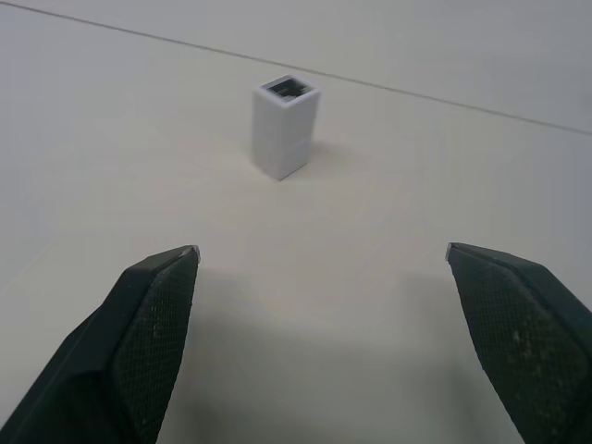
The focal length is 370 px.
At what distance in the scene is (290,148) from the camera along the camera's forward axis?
0.15m

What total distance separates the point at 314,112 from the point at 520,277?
101 mm

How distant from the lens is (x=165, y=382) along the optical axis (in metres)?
0.07

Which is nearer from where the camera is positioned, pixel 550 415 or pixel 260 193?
pixel 550 415

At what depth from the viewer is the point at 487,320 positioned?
0.08 m

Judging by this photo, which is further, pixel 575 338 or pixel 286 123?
pixel 286 123

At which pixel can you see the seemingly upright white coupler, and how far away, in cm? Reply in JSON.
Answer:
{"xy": [285, 128], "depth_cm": 13.9}

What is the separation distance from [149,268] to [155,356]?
17 millimetres

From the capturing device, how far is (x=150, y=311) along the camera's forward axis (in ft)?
0.22

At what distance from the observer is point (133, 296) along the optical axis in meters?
0.07

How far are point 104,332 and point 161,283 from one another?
0.051 feet

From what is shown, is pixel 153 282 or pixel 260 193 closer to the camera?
pixel 153 282

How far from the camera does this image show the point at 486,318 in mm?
82

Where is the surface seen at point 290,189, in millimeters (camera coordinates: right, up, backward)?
(-2, 15, -160)

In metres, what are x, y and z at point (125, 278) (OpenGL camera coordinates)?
(-0.033, -0.011, -0.070)

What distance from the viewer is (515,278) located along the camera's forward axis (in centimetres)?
7.1

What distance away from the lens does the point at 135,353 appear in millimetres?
63
